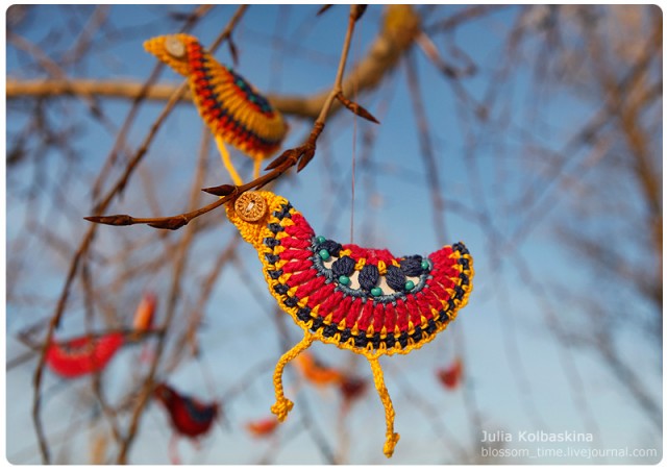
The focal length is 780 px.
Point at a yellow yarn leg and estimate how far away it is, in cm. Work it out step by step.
Location: (387, 407)
Edges: (375, 358), (391, 456)
Size in the image = √((391 − 375)² + (456 − 358)²) = 99 px
Actual size ≈ 4.2 cm
Distance = focal length × actual size ÷ size in the image = 780 × 4.2 ÷ 99 = 33.1 cm
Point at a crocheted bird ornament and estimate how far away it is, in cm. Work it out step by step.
Location: (349, 291)
Edges: (226, 212), (437, 332)
Size in the image = √((437 − 226)² + (332 − 212)²) = 243 px
Actual size ≈ 10.4 cm
Distance = focal length × actual size ÷ size in the image = 780 × 10.4 ÷ 243 = 33.4 cm
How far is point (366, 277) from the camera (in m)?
0.34
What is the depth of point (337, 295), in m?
0.33
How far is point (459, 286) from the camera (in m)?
0.34
